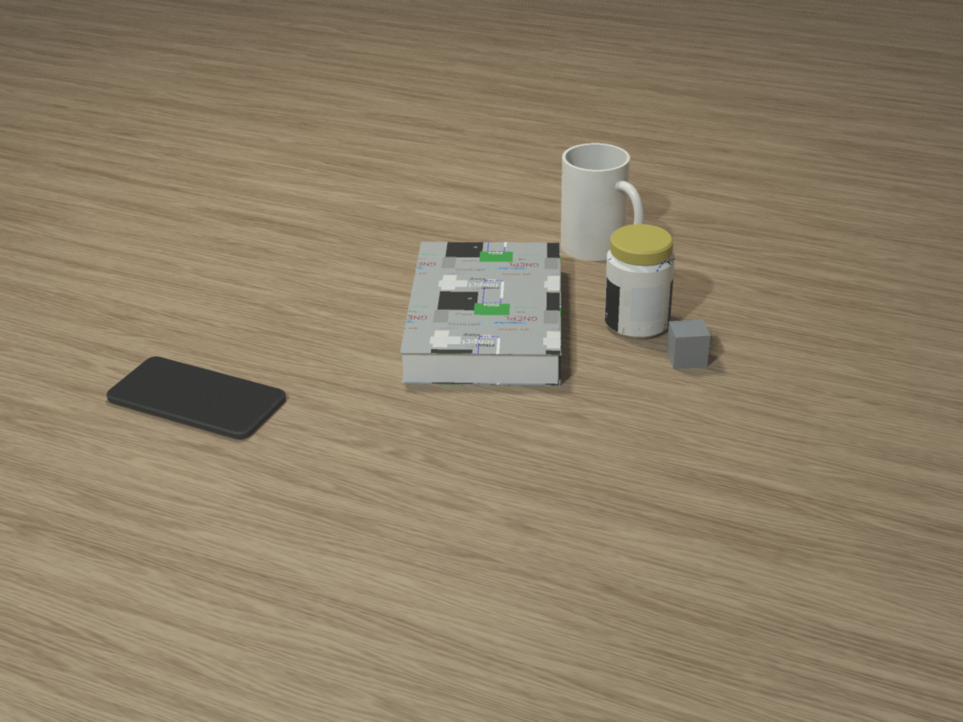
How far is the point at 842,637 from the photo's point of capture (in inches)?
34.69

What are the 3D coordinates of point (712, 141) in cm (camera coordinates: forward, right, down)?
(159.6, 29.3, -27.9)

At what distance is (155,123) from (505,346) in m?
0.770

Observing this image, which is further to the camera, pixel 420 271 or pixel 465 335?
pixel 420 271

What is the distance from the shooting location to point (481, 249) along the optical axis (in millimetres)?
1297

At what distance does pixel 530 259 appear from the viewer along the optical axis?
1276 mm

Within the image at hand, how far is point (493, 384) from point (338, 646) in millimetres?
341

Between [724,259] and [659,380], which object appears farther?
[724,259]

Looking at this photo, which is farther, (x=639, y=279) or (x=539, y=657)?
(x=639, y=279)

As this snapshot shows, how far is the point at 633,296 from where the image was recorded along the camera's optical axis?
1180 millimetres

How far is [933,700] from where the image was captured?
2.730 ft

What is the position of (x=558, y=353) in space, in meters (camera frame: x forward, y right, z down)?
(1.130, 0.070, -0.007)

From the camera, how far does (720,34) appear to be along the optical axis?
6.346ft

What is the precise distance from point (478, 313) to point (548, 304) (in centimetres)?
6.8

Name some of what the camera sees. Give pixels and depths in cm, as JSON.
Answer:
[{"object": "jar", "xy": [639, 281], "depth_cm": 116.9}, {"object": "mug", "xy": [595, 199], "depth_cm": 130.2}]

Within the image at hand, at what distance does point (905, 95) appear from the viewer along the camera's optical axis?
1.711 meters

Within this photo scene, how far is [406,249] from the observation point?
137.2 centimetres

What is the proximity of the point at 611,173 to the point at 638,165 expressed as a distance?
0.263 metres
